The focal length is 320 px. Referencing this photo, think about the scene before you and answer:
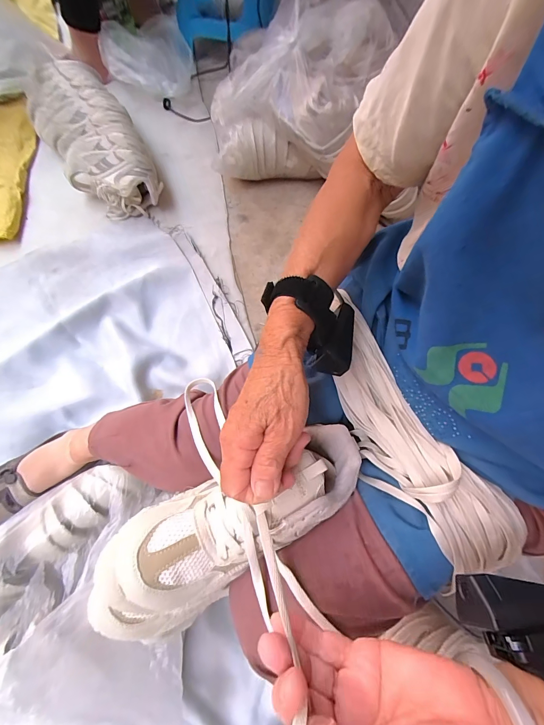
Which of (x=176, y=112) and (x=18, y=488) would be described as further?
(x=176, y=112)

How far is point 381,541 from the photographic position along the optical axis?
0.942ft

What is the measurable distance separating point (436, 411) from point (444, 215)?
17.1 cm

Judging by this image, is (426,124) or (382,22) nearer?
(426,124)

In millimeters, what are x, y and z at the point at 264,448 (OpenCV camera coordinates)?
(-6, 62, 232)

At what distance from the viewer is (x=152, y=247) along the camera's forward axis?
32.50 inches

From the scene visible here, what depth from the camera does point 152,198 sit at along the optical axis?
33.19 inches

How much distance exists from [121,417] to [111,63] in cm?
113.0

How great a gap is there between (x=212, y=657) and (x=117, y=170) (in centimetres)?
103.4

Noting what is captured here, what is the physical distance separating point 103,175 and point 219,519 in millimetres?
874

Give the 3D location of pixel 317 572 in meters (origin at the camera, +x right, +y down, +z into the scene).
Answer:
(0.039, 0.179, 0.276)

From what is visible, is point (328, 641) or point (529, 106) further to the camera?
point (328, 641)

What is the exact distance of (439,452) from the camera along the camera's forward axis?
0.301 meters

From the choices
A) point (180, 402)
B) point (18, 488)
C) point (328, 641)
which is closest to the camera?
point (328, 641)

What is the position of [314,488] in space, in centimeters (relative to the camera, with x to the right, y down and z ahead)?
(3.8, 11.2, 29.0)

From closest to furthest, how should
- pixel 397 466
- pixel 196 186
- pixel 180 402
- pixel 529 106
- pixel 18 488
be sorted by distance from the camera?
pixel 529 106 < pixel 397 466 < pixel 180 402 < pixel 18 488 < pixel 196 186

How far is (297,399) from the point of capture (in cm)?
23.6

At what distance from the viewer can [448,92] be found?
20.6 cm

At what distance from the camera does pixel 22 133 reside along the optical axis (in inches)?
37.01

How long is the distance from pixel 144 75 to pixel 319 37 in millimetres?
569

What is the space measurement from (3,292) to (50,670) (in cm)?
76.5

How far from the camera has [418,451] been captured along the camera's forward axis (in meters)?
0.309

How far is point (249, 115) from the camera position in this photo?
852mm
